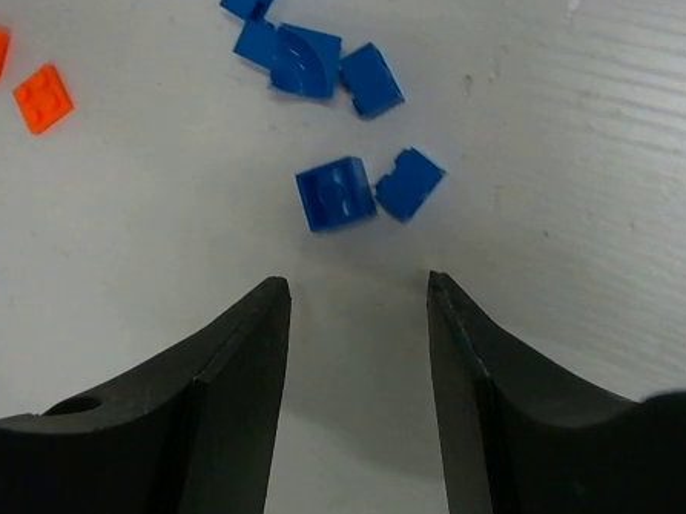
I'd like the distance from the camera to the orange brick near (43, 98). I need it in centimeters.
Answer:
Maybe 18 centimeters.
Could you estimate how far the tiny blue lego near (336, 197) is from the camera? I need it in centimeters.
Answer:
15 centimeters or so.
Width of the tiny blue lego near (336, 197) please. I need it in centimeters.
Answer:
Around 2 centimeters, I'd say.
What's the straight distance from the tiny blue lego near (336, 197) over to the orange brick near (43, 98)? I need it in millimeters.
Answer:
101 millimeters
